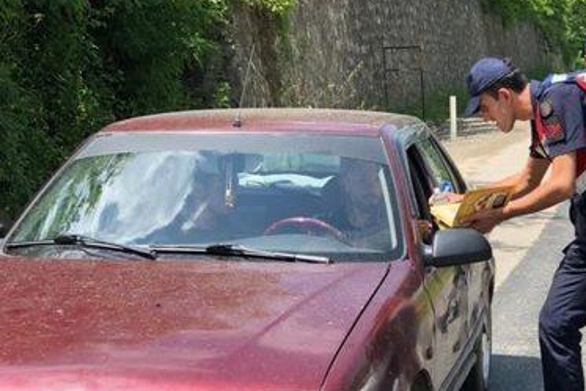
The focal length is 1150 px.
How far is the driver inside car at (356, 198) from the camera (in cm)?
449.2
